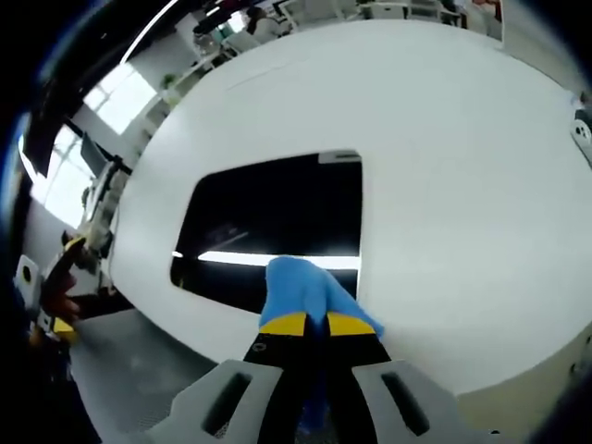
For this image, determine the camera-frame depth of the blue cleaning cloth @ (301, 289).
Approx. 12.2 cm

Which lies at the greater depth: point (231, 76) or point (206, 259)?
Point (231, 76)

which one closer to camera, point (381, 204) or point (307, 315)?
Point (307, 315)

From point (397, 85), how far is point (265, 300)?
Approx. 32.3 cm

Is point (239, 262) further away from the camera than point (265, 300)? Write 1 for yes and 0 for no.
1

